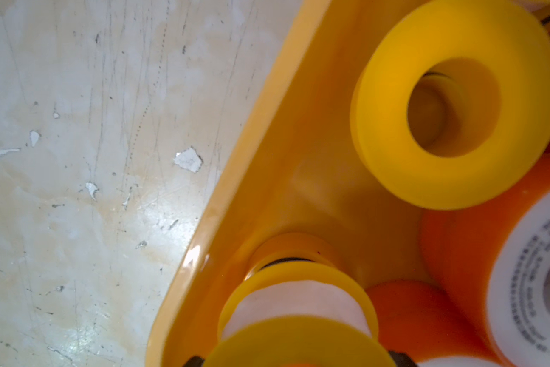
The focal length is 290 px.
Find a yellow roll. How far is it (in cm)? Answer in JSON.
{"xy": [472, 39], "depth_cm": 8.5}
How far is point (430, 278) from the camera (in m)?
0.145
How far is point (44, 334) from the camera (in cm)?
17.3
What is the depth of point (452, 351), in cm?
10.1
